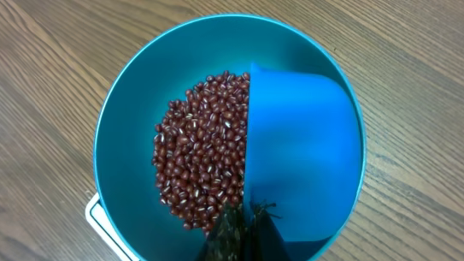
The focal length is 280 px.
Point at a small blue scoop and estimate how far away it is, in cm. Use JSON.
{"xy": [303, 148], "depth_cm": 10.2}
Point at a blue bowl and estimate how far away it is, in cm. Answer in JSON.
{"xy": [214, 44], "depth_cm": 20.6}
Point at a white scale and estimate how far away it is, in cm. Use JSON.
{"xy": [95, 212], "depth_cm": 25.7}
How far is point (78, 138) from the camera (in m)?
0.289
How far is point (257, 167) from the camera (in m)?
0.099
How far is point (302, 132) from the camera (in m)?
0.104
